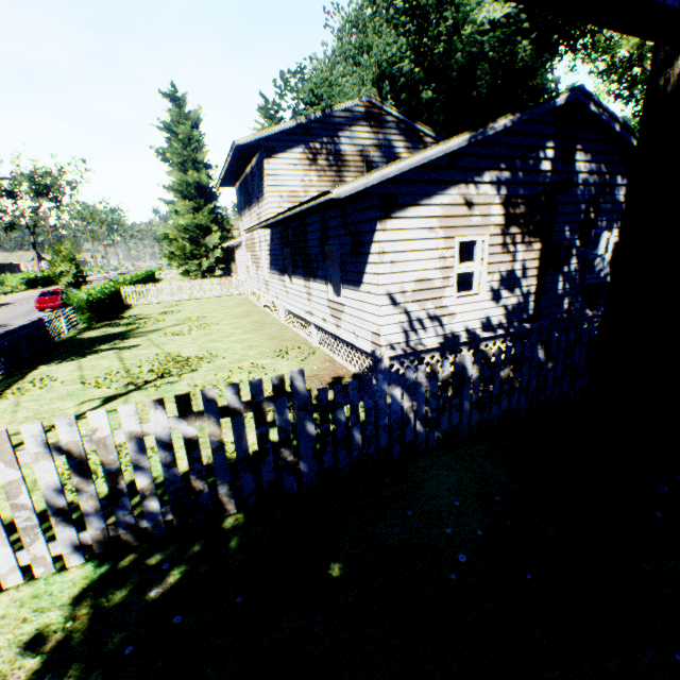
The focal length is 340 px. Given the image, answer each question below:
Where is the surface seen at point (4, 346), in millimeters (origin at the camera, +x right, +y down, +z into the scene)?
(-11762, 242, 11930)

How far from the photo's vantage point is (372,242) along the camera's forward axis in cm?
752

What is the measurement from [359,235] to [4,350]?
1311cm

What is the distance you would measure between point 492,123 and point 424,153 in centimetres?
182

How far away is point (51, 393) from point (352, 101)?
16.3 m

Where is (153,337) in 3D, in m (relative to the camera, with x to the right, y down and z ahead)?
(-8.72, -0.12, 15.89)

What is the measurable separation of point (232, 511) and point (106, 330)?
17414 mm

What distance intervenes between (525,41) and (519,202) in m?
22.2

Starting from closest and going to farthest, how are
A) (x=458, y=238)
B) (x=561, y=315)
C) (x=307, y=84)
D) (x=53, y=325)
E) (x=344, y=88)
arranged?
1. (x=458, y=238)
2. (x=561, y=315)
3. (x=53, y=325)
4. (x=307, y=84)
5. (x=344, y=88)

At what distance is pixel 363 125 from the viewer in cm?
1661

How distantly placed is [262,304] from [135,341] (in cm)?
795

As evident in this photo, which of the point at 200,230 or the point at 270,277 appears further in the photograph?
the point at 200,230

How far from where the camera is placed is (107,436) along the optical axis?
12.7 ft

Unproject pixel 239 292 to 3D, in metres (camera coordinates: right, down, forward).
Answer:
(-9.38, -4.42, 31.77)

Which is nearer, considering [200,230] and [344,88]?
[344,88]

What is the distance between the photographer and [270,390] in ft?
29.6

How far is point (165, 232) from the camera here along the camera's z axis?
47656 millimetres

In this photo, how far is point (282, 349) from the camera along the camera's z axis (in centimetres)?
1273

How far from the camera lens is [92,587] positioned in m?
3.86

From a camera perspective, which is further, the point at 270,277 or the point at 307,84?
the point at 307,84

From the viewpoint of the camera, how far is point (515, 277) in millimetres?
9125

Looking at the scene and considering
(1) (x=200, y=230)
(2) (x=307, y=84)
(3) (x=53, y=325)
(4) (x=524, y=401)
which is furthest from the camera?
(1) (x=200, y=230)

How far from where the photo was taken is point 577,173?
9.19 meters
